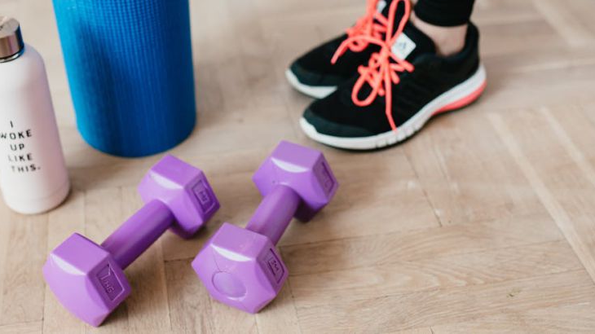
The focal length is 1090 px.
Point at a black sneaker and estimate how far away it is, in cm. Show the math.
Location: (402, 94)
Edge pixels: (307, 135), (477, 54)
Apparent size = √((477 - 307)² + (135 - 54)²) = 188 px
Real size ≈ 19.9 cm
Depth = focal length · real size / apparent size = 1090 · 19.9 / 188 = 115.4 cm
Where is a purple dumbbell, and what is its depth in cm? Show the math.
Location: (107, 260)
Edge pixels: (61, 302), (203, 173)
Apparent size = √((203 - 61)² + (302 - 173)²) = 192 px
Real size ≈ 17.4 cm
Depth = focal length · real size / apparent size = 1090 · 17.4 / 192 = 98.8 cm
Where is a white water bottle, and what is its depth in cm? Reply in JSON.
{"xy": [19, 117], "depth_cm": 100.1}
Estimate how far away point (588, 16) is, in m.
1.34
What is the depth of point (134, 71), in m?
1.08
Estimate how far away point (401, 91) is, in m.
1.15
